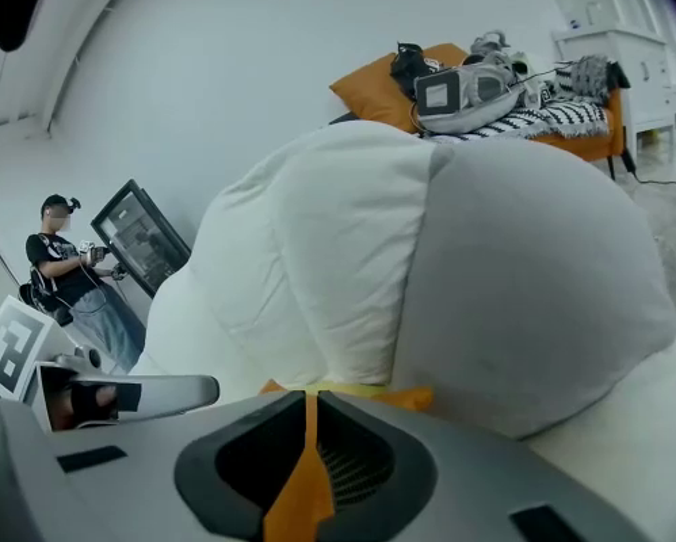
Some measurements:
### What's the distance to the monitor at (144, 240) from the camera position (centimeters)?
87.2 centimeters.

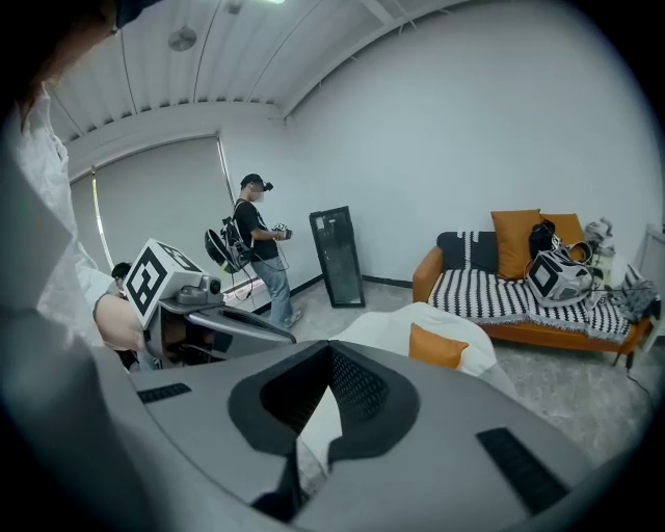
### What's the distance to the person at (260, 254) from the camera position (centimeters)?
131.3 centimeters.

